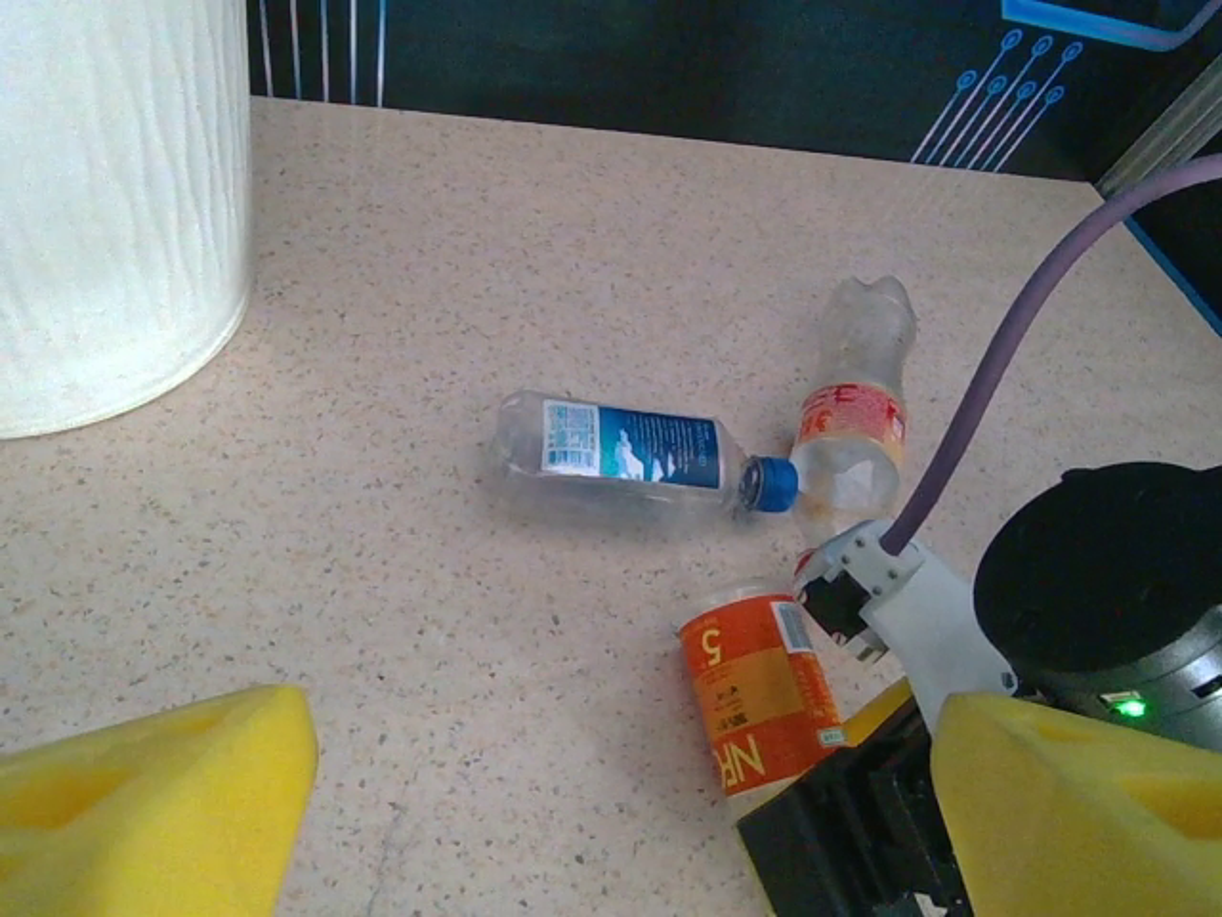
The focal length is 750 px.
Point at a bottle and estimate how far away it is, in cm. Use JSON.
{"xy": [575, 459], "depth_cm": 35.6}
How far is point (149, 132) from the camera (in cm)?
26.4
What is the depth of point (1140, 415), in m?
0.599
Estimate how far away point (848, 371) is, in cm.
44.2
